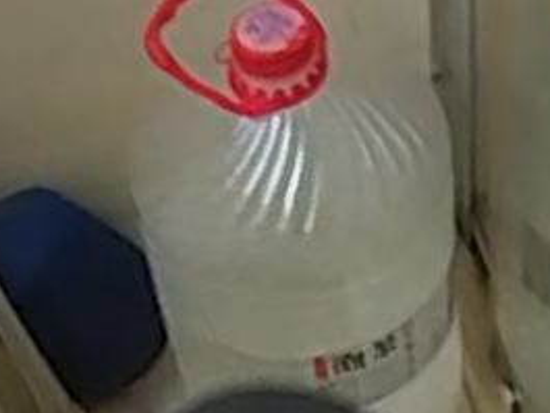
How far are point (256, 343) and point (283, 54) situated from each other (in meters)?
0.21

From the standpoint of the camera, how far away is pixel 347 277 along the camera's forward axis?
1.12 metres

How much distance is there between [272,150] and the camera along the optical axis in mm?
1099

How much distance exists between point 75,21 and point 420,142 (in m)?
0.28

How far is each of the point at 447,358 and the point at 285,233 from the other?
29.1cm

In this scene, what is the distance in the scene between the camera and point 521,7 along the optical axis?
1.17 m

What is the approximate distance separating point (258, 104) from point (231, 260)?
0.11 metres

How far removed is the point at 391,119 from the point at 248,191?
125mm

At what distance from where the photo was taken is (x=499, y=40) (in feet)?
3.87

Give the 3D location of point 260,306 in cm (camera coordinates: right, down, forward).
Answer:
(-1.0, 7.0, 111.1)

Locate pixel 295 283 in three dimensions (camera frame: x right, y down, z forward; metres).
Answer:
(0.015, 0.055, 1.114)

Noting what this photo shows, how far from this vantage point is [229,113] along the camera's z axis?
108.2 cm

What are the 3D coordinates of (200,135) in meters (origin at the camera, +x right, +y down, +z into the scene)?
(-0.052, -0.049, 1.084)

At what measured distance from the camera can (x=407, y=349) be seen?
1.22 m

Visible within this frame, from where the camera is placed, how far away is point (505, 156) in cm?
122.6

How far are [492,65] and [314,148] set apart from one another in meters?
0.17

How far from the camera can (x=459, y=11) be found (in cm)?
123.6

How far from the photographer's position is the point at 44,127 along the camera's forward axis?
1.26 metres
